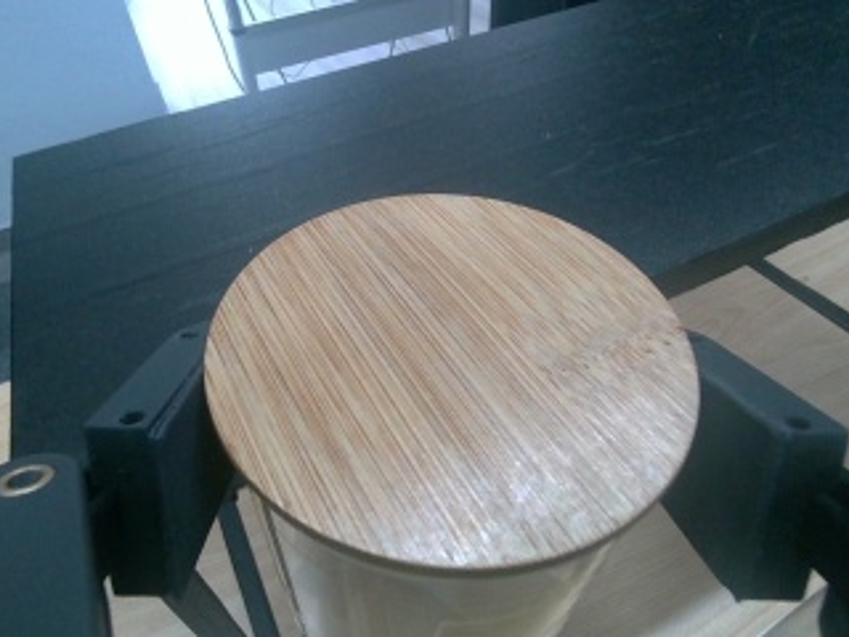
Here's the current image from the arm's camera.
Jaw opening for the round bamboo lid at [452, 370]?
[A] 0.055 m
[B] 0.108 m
A

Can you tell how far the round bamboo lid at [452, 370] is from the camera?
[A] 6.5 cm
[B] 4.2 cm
A

